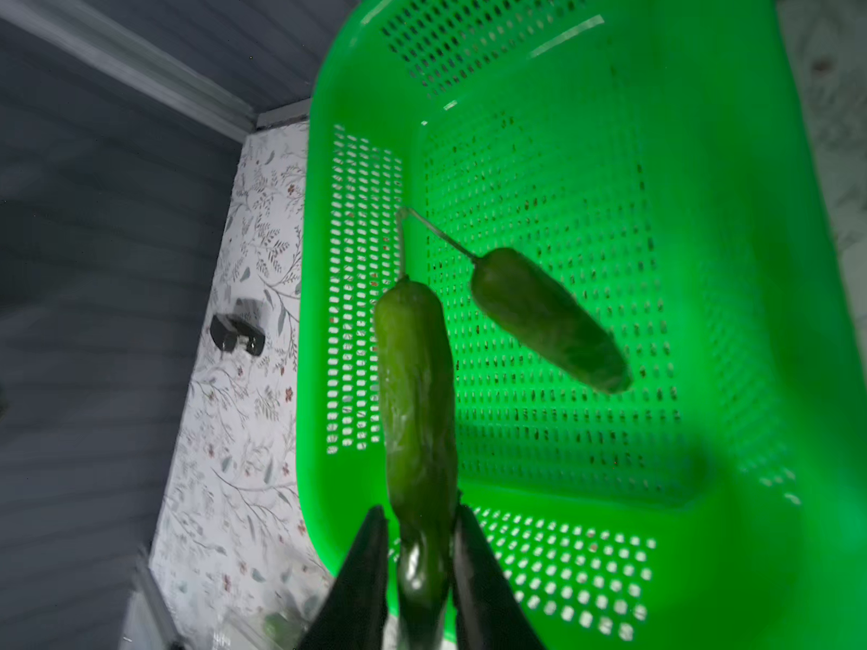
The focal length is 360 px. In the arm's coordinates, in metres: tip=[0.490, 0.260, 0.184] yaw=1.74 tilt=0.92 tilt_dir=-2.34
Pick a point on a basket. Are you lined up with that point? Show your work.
Basket: pixel (589, 134)
Going straight down, the gripper lands at: (590, 462)
Gap right in the image ≈ 0.020 m
Gap up in the image ≈ 0.200 m
Image right, in the arm's axes = (cos(yaw), sin(yaw)) = (cos(1.74), sin(1.74)) = (-0.168, 0.986)
Image up, in the arm's axes = (-sin(yaw), cos(yaw)) = (-0.986, -0.168)
Move = gap right × image right + gap up × image up = 0.020 × (-0.168, 0.986) + 0.200 × (-0.986, -0.168) = (-0.201, -0.014) m
Target = tip + move = (0.490, 0.260) + (-0.201, -0.014) = (0.289, 0.246) m
Length of the move = √((-0.201)² + (-0.014)²) = 0.201 m
Lined up (within 0.02 m)? 0.201 ≥ 0.02, so no
